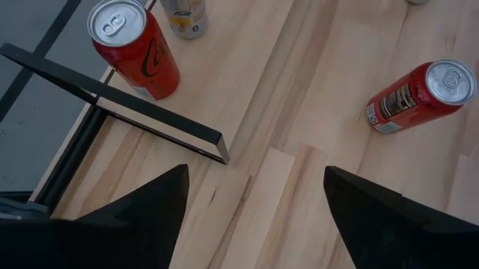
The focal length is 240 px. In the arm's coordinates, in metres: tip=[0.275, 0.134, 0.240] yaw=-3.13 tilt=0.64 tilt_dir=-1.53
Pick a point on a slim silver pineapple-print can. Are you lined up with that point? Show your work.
Slim silver pineapple-print can: at (183, 16)
Spot straight below the gripper: (252, 200)
Offset right in the image ≈ -0.086 m
Offset up in the image ≈ 0.223 m
Image right, in the arm's axes = (cos(yaw), sin(yaw)) = (cos(-3.13), sin(-3.13)) = (-1.000, -0.012)
Image up, in the arm's axes = (-sin(yaw), cos(yaw)) = (0.012, -1.000)
Move = offset right × image right + offset up × image up = -0.086 × (-1.000, -0.012) + 0.223 × (0.012, -1.000) = (0.089, -0.222) m
Target = tip + move = (0.275, 0.134) + (0.089, -0.222) = (0.364, -0.088) m
Length of the move = √(0.089² + (-0.222)²) = 0.239 m
Lined up (within 0.02 m)? 0.239 ≥ 0.02, so no
